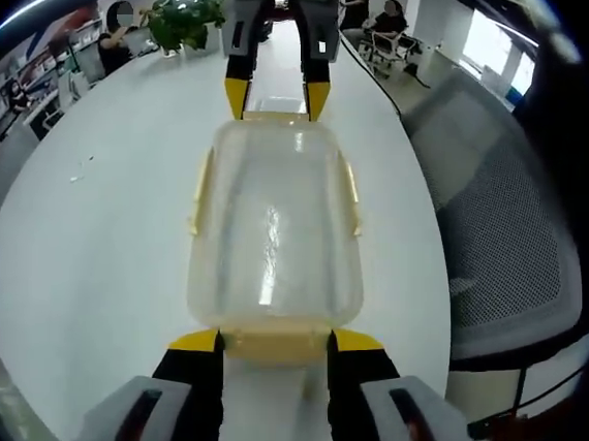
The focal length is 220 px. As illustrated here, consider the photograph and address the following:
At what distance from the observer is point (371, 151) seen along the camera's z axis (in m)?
0.303

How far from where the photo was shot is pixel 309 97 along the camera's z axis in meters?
0.175

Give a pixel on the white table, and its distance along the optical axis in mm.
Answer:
(97,238), 200 mm

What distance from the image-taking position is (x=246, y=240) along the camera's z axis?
19.0 centimetres

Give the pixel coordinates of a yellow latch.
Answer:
(199,192)

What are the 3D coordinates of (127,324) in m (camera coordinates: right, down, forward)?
(-0.170, 0.105, 0.156)

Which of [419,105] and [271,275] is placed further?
[419,105]

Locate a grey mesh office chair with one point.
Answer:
(510, 216)

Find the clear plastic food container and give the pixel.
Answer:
[273, 227]

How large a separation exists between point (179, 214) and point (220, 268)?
0.320 ft

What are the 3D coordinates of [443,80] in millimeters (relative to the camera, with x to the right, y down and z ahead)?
(283, -265, 273)

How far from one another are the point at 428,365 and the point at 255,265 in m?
0.202

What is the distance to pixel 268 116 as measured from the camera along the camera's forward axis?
187 mm

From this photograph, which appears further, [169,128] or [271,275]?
[169,128]

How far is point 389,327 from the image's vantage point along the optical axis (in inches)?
6.94

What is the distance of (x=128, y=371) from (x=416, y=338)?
293mm

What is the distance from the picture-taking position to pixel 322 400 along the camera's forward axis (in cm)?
14.0

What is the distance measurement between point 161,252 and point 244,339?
15.3cm

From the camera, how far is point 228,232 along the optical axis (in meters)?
0.190

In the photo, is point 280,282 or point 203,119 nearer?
point 280,282

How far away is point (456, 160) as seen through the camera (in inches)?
11.26
